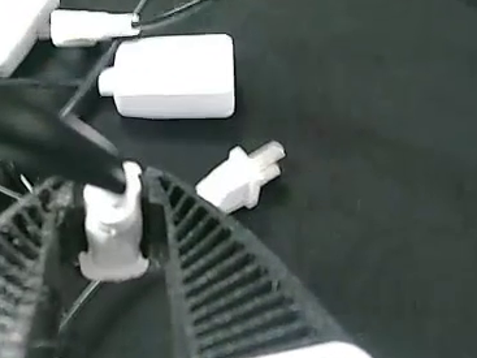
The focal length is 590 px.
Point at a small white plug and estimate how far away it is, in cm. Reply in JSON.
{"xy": [232, 188], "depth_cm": 20.9}
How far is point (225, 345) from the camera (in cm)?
8.4
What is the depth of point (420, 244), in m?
0.21
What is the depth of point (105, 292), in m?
0.21
